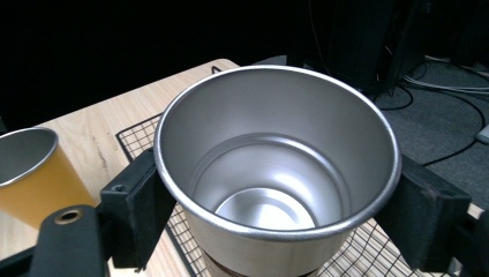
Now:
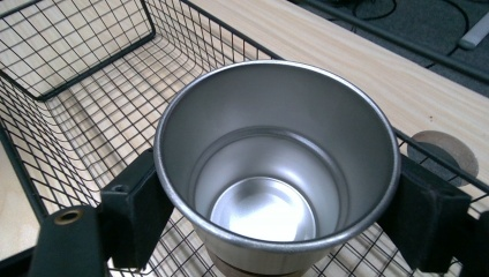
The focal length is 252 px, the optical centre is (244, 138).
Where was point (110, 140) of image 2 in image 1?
hidden
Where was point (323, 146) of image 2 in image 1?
moved
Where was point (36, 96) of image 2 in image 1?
hidden
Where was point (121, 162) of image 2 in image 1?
hidden
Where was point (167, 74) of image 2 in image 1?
hidden
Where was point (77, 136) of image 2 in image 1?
hidden
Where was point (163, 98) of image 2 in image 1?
hidden
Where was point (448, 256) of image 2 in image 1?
on the gripper
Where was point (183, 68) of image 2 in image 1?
hidden
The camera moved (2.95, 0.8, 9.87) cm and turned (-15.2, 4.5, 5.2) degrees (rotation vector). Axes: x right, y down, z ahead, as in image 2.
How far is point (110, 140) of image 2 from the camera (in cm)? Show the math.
Match in image 1: hidden, so can't triangulate
Depth by eye ≈ 22.3 cm
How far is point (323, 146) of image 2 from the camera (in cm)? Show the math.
Match in image 1: it moved, so can't triangulate
Depth by eye ≈ 10.2 cm
